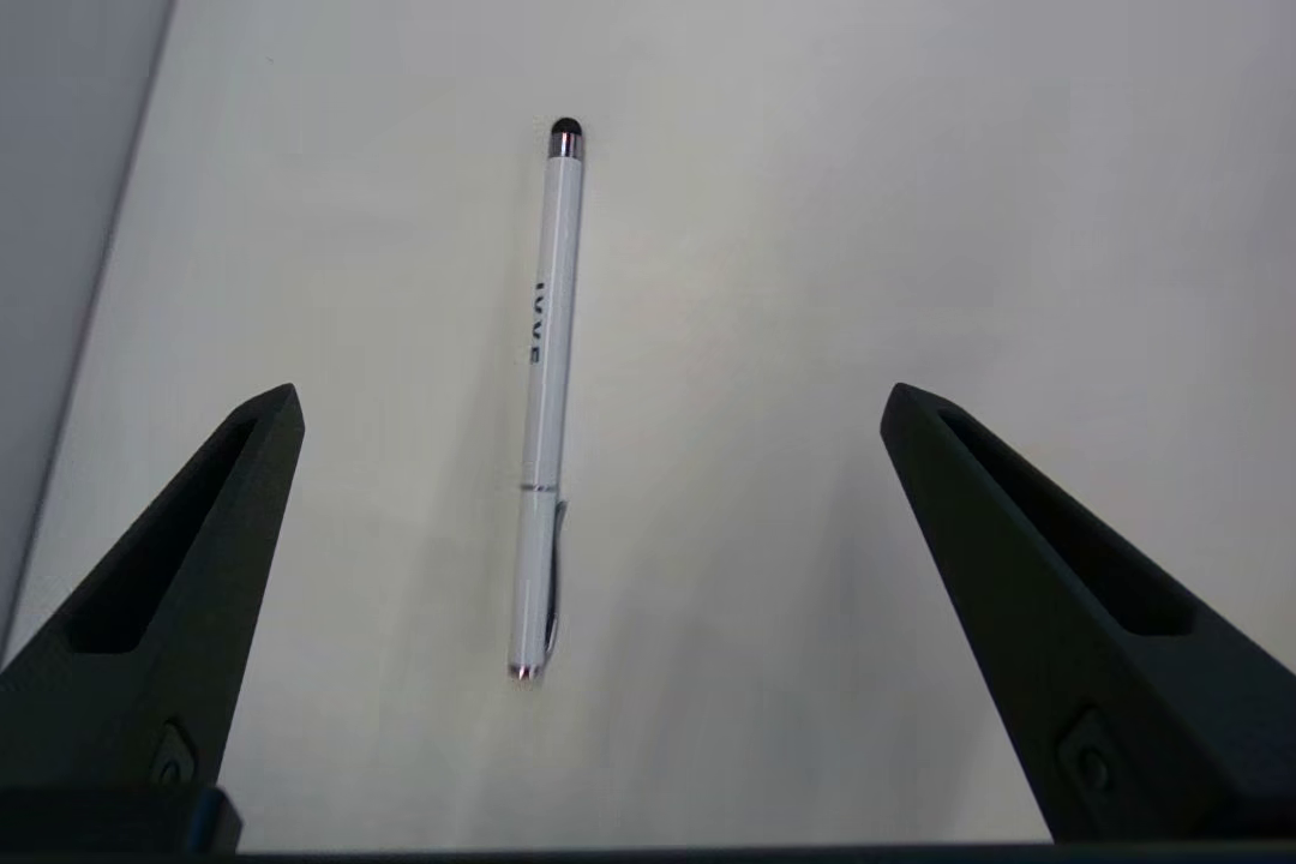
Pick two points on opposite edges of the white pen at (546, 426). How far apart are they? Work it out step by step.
Real span: about 14.3 cm
Endpoints: (529, 681), (568, 118)
Apparent span = sqrt((568 - 529)^2 + (681 - 118)^2) = 564 px
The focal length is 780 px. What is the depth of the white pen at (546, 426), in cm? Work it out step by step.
Depth = focal length * real span / apparent span = 780 * 14.3 / 564 = 19.8 cm
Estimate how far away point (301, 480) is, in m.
0.216
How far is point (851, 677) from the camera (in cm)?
18.4
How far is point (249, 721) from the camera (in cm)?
21.9
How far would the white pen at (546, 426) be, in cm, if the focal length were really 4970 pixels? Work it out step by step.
Depth = focal length * real span / apparent span = 4970 * 14.3 / 564 = 126.0 cm
